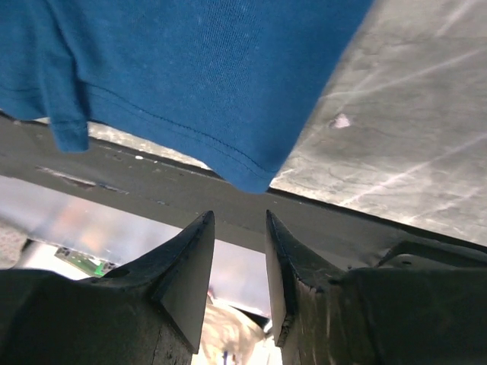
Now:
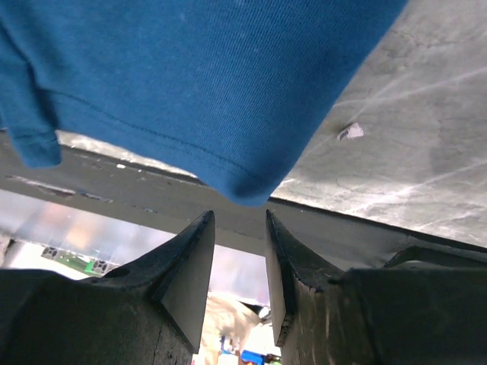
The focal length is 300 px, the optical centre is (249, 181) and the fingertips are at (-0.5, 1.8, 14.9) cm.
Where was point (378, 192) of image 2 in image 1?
[367, 182]
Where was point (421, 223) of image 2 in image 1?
[409, 215]
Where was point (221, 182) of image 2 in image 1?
[227, 170]
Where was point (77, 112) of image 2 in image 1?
[108, 103]
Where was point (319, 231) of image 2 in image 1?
[316, 225]
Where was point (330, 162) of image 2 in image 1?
[323, 152]
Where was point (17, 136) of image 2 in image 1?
[55, 122]
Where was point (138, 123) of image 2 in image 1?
[158, 113]
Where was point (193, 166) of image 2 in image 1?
[203, 154]
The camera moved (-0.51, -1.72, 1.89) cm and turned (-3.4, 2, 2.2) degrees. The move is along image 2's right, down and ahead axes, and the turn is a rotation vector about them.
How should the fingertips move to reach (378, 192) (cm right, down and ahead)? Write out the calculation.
In image 1: (367, 182)
Lens distortion: small
Corrected for the turn = (367, 182) rotated by (3.4, -2, -2.2) degrees = (355, 160)
Shift in y = 160 - 192 = -32 px
Pixels from centre = 160 - 181 = -21 px
Depth = (focal length * move down - pixels from centre * move ahead) / shift = (300 * (-1.72) - (-21) * 1.89) / (-32) = (-516 - (-39.69)) / (-32) = -476.31 / (-32) = 14.9 cm
Right of the camera = (x - centre x) * depth / focal length = (378 - 249) * 14.9 / 300 = 6.4 cm
Down from the camera = (y - centre y) * depth / focal length = (192 - 181) * 14.9 / 300 = 0.5 cm
Offset = (right, down, depth) - fingertips = (6.4, 0.5, 14.9) - (-0.5, 1.8, 14.9) = (6.9, -1.3, 0.0) cm
Between the fingers? no
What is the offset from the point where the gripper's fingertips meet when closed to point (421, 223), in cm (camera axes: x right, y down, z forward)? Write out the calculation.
In image 1: (409, 215)
Lens distortion: small
Corrected for the turn = (409, 215) rotated by (3.4, -2, -2.2) degrees = (396, 191)
Shift in y = 191 - 223 = -32 px
Pixels from centre = 191 - 181 = 10 px
Depth = (focal length * move down - pixels from centre * move ahead) / shift = (300 * (-1.72) - 10 * 1.89) / (-32) = (-516 - 18.9) / (-32) = -534.9 / (-32) = 16.7 cm
Right of the camera = (x - centre x) * depth / focal length = (421 - 249) * 16.7 / 300 = 9.6 cm
Down from the camera = (y - centre y) * depth / focal length = (223 - 181) * 16.7 / 300 = 2.3 cm
Offset = (right, down, depth) - fingertips = (9.6, 2.3, 16.7) - (-0.5, 1.8, 14.9) = (10.1, 0.5, 1.8) cm
Between the fingers? no
